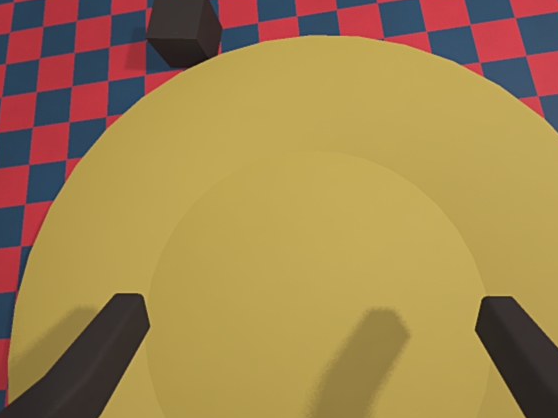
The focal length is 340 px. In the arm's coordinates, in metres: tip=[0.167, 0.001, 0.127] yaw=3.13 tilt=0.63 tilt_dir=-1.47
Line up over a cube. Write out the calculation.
Cube: pixel (184, 28)
Where the gripper would land, going straight down: (317, 300)
Offset right in the picture: about -0.060 m
Offset up in the picture: about 0.123 m
Picture right, in the arm's axes = (cos(yaw), sin(yaw)) = (cos(3.13), sin(3.13)) = (-1.000, 0.012)
Picture up, in the arm's axes = (-sin(yaw), cos(yaw)) = (-0.012, -1.000)
Move = offset right * picture right + offset up * picture up = -0.060 * (-1.000, 0.012) + 0.123 * (-0.012, -1.000) = (0.059, -0.124) m
Target = tip + move = (0.167, 0.001) + (0.059, -0.124) = (0.226, -0.123) m
Length of the move = sqrt(0.059^2 + (-0.124)^2) = 0.137 m
Lined up before the move (within 0.02 m)? 0.137 >= 0.02, so no
